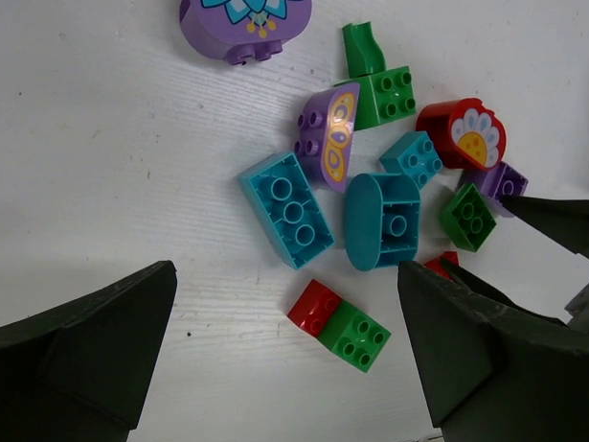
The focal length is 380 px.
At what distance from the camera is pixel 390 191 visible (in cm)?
24.1

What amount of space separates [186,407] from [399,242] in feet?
0.558

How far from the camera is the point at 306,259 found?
227 mm

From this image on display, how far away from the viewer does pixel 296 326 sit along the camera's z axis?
10.14 inches

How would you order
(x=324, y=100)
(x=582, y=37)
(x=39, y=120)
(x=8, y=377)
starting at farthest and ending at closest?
1. (x=582, y=37)
2. (x=324, y=100)
3. (x=39, y=120)
4. (x=8, y=377)

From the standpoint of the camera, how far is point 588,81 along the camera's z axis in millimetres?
360

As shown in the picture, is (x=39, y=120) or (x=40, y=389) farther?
(x=39, y=120)

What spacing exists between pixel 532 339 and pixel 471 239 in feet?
0.816

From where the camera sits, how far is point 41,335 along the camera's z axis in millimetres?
77

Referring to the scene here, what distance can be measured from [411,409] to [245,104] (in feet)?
0.941

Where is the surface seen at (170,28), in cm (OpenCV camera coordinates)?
(-6.4, -10.0, 19.6)

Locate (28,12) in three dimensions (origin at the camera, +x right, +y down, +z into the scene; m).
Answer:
(-0.120, -0.094, 0.171)

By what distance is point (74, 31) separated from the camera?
0.179 meters

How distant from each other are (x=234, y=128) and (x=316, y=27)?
0.083 m

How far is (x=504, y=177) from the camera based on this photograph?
30.2 cm

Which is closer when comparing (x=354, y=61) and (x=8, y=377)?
(x=8, y=377)

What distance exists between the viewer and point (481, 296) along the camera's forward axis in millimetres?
101

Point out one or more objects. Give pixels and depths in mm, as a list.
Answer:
- long teal brick [286, 210]: 225 mm
- joined red-and-green brick [342, 323]: 234 mm
